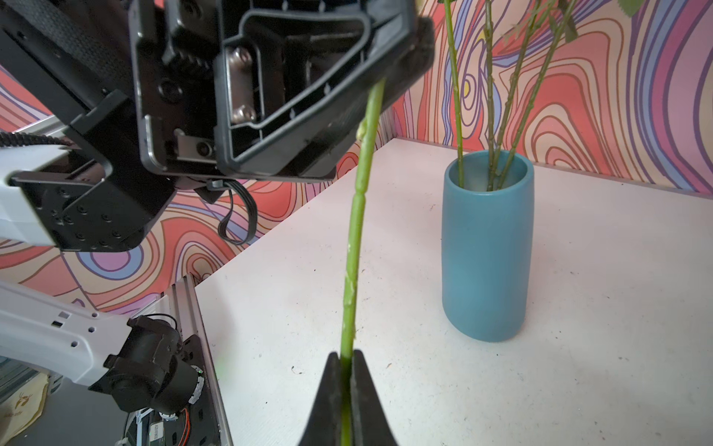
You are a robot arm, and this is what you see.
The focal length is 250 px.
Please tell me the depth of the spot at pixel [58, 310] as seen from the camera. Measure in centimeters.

~28.0 cm

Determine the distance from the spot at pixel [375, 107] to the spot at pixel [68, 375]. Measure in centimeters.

~41.6 cm

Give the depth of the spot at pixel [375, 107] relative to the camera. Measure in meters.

~0.088 m

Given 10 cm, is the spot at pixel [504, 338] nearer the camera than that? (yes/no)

no

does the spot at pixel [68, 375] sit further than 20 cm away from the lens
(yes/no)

yes

